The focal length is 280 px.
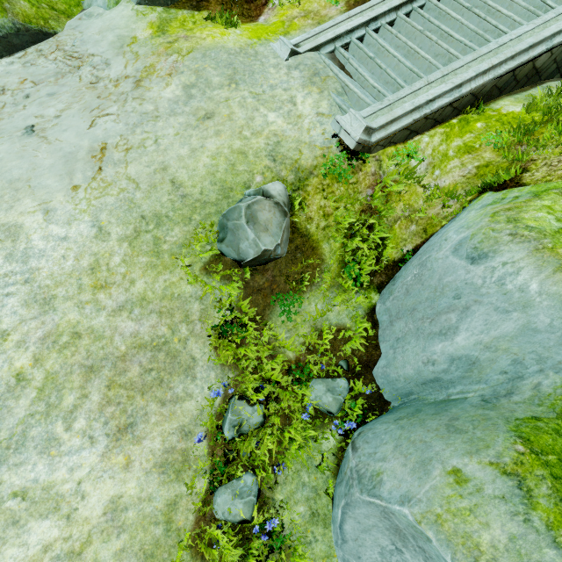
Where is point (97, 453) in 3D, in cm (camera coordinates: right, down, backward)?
(-249, 233, -380)

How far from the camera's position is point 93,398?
3.89 metres

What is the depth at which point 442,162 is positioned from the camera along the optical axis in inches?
216

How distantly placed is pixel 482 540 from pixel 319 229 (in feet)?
14.0

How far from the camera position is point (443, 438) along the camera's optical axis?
9.82 ft

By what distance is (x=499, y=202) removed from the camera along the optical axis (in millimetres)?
4352

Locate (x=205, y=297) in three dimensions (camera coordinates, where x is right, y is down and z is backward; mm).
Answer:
(-1201, 260, -4496)

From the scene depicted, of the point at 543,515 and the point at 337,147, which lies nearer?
the point at 543,515

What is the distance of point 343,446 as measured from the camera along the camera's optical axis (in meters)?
4.49

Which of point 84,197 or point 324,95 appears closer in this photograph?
point 84,197

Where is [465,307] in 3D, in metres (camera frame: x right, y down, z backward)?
(2.42, 0.35, -3.68)

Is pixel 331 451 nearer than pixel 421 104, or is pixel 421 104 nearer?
pixel 331 451

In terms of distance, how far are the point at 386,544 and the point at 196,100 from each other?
277 inches

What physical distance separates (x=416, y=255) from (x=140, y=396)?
16.2ft

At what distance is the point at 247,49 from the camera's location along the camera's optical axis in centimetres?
573

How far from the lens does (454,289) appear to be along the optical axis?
382 cm

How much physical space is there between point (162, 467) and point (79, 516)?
1.01 meters

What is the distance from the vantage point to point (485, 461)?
255cm

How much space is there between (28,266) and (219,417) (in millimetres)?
3570

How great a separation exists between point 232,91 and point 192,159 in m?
1.62

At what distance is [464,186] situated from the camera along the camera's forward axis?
5234 mm

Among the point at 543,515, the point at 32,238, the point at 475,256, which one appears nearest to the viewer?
the point at 543,515

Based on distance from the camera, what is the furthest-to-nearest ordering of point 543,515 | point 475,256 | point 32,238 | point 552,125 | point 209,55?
point 209,55, point 552,125, point 32,238, point 475,256, point 543,515
